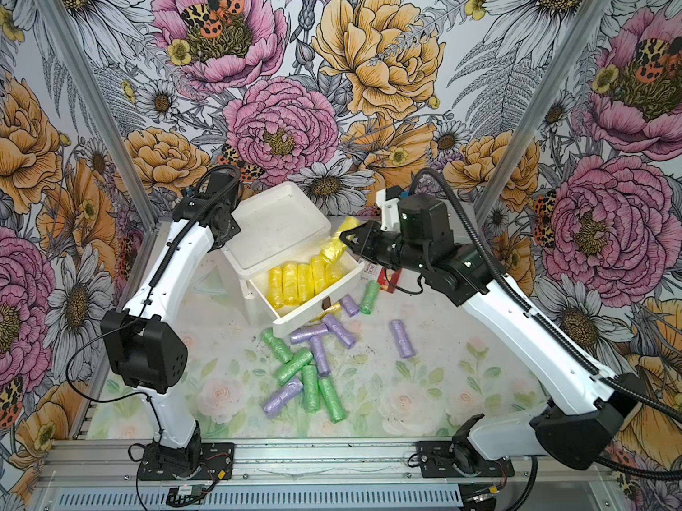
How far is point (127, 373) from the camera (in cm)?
50.6
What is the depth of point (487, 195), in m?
1.175
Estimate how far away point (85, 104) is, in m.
0.905
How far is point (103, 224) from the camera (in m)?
0.985
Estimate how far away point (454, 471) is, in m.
0.741
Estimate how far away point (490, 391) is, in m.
0.855
